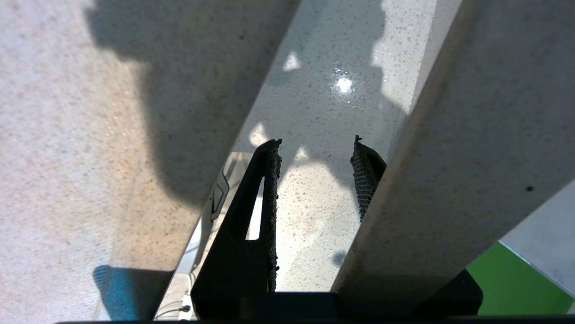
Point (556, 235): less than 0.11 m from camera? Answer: nope
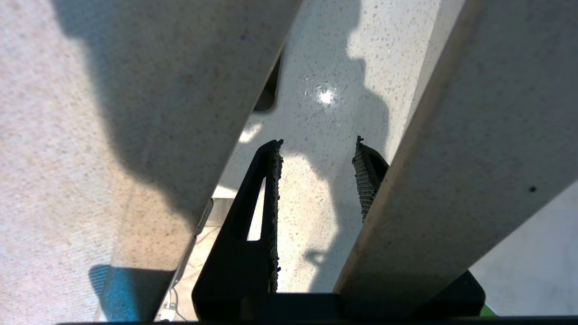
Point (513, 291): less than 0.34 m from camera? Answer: yep
